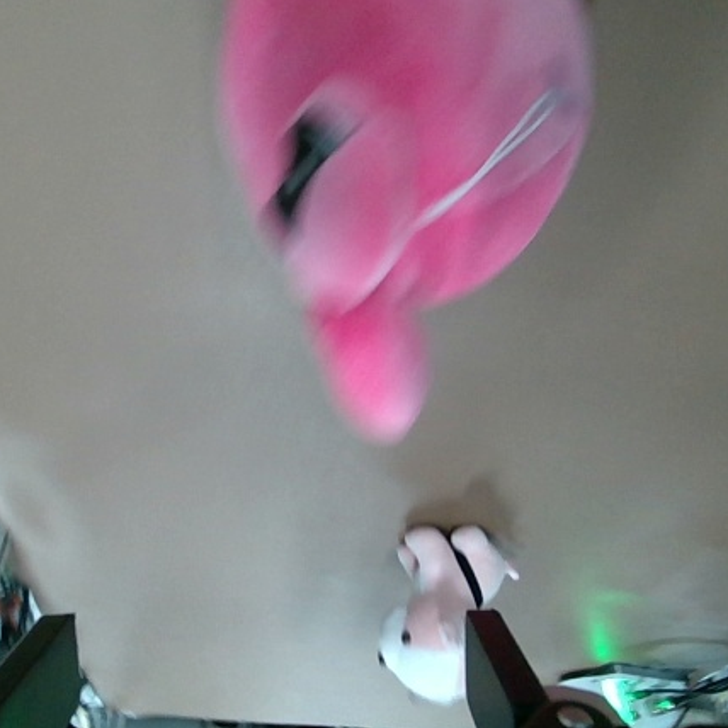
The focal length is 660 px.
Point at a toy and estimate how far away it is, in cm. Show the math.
Location: (456, 567)
Edges: (403, 683), (474, 525)
Apparent size = sqrt((474 - 403)^2 + (683 - 525)^2) = 173 px
Actual size ≈ 18.6 cm
Distance = focal length * actual size / apparent size = 660 * 18.6 / 173 = 71.0 cm
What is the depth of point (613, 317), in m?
0.477
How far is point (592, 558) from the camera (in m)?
0.818
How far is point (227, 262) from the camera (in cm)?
45.0
